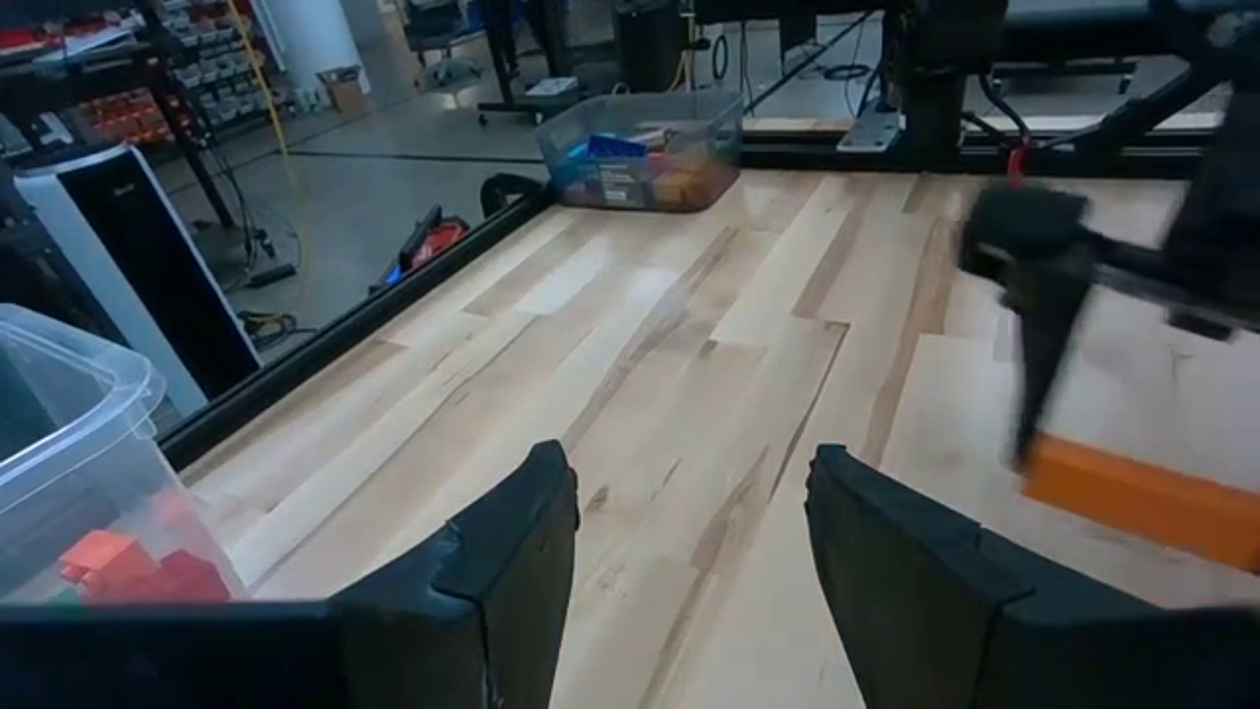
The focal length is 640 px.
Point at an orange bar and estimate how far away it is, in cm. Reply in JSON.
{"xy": [1196, 515], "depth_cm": 21.9}
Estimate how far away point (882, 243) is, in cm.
51.7
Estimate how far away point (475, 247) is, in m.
0.617
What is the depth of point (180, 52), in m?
2.760
